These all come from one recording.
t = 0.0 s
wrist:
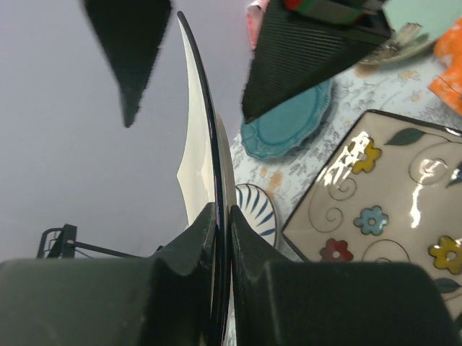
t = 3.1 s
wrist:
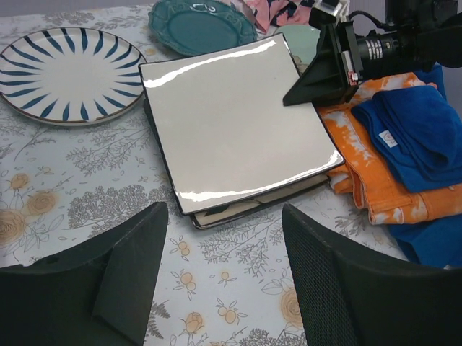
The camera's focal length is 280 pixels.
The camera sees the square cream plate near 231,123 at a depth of 36.5 centimetres.
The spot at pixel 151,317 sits 27.8 centimetres from the camera.
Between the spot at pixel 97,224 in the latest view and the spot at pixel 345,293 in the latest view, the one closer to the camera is the spot at pixel 345,293 in the latest view.
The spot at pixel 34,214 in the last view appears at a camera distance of 30.5 centimetres.
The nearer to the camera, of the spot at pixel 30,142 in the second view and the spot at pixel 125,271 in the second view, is the spot at pixel 125,271 in the second view.
